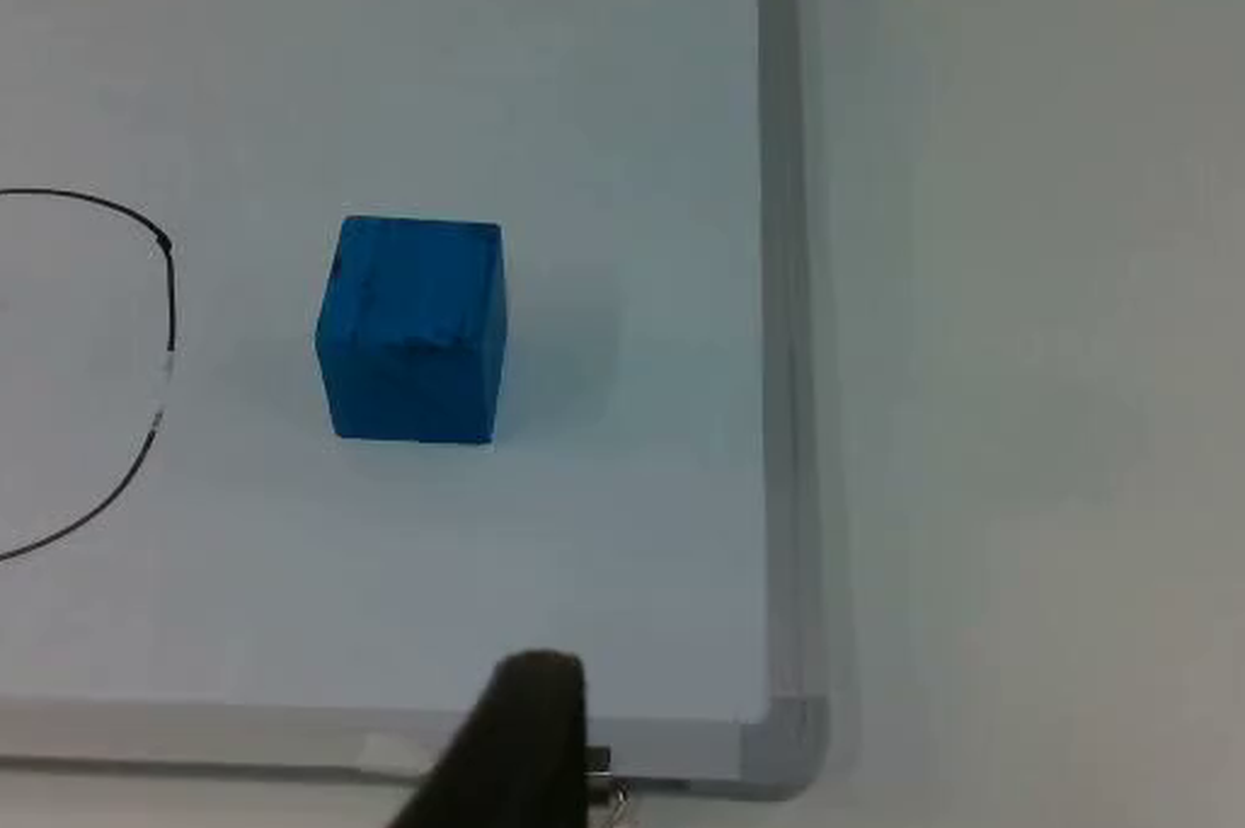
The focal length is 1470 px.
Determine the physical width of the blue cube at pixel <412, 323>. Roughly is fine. In reality, the blue cube at pixel <412, 323> is 57 mm wide.
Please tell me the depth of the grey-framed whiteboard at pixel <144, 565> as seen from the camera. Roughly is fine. The grey-framed whiteboard at pixel <144, 565> has a depth from the camera of 438 mm.
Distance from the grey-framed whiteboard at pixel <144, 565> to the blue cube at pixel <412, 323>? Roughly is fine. The estimated distance from the grey-framed whiteboard at pixel <144, 565> to the blue cube at pixel <412, 323> is 108 mm.
